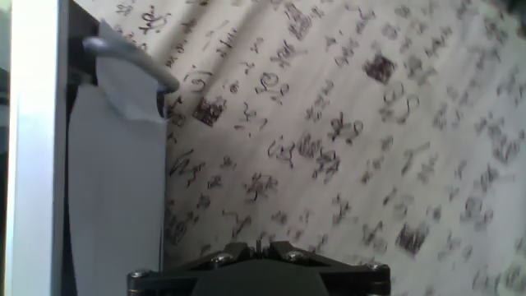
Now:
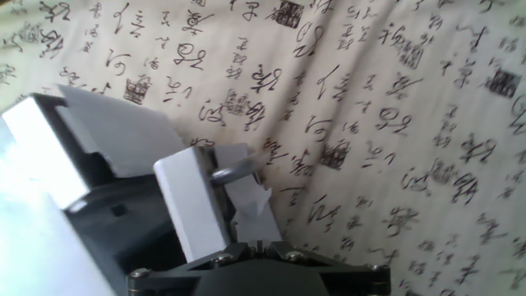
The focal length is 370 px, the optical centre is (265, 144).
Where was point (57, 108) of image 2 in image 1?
out of view
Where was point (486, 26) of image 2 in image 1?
[374, 11]
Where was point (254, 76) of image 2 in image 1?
[144, 17]
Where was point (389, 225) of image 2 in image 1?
[247, 190]
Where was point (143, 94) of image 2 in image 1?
hidden
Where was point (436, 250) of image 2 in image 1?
[288, 223]
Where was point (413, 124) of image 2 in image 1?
[290, 94]
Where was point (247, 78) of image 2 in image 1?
[137, 17]
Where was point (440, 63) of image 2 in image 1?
[325, 39]
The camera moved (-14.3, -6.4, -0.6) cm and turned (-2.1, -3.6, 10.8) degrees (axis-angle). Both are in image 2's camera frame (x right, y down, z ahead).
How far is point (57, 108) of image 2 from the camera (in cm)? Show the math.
Match in image 1: out of view, so can't triangulate
Estimated depth ≈ 26.0 cm
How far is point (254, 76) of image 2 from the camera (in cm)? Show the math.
Match in image 1: (144, 17)
Lens distortion: small
Without the rotation = (144, 17) rotated by (2.1, 3.6, -10.8) degrees = (145, 27)
Disparity in x = 145 - 254 = -109 px
Pixels from centre = 145 - 265 = -120 px
Depth = (focal length × move right - pixels from centre × move ahead) / disparity = (370 × (-14.3) - (-120) × (-0.6)) / (-109) = (-5291 - 72) / (-109) = -5363 / (-109) = 49.2 cm
